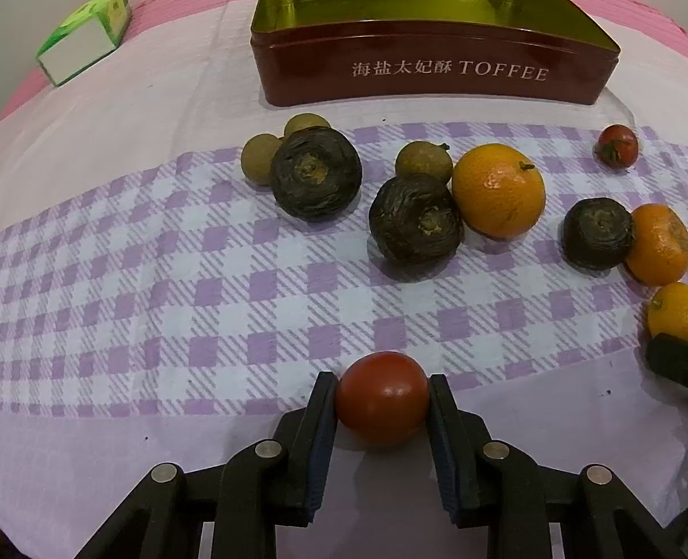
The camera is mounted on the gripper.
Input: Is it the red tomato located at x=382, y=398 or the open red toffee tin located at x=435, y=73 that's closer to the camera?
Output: The red tomato.
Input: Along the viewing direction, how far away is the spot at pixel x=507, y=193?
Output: 0.120 meters.
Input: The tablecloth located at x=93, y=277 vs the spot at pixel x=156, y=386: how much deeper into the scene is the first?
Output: 0.025 meters.
